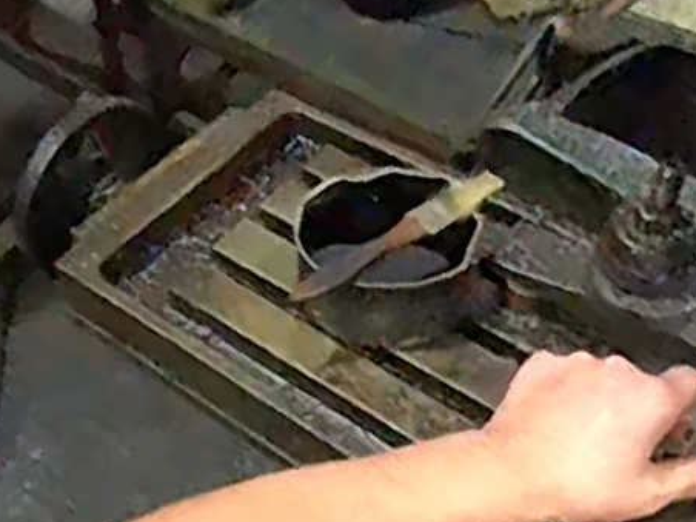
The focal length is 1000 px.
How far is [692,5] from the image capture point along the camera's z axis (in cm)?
174.9

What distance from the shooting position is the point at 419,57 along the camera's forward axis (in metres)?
1.753

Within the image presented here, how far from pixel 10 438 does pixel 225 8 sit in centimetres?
79.3

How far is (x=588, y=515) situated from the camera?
46.7cm

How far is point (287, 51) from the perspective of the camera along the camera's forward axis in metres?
1.753

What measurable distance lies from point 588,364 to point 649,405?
3.4 cm

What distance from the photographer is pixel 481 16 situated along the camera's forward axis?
1657 millimetres

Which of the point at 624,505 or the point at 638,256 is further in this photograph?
the point at 638,256

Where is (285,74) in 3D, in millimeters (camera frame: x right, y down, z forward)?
(-111, -331, 1779)

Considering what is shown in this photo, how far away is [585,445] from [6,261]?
156.1cm

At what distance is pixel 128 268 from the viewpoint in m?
0.684

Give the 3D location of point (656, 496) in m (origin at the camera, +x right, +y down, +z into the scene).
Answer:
(0.142, 0.109, 0.489)

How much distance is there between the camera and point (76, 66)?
2164 mm

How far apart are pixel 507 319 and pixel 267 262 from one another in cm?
16.1

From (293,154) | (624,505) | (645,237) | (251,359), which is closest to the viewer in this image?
(624,505)

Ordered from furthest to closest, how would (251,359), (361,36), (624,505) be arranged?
(361,36), (251,359), (624,505)

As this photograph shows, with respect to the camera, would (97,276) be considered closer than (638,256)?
No

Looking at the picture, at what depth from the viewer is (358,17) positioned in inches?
68.17

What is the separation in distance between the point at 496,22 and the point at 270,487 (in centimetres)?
135.2

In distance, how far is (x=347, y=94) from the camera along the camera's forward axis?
5.916ft

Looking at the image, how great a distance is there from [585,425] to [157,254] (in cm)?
33.6

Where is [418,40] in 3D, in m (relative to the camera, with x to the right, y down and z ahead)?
(0.119, -0.378, 1.741)

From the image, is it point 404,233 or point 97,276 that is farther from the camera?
point 97,276
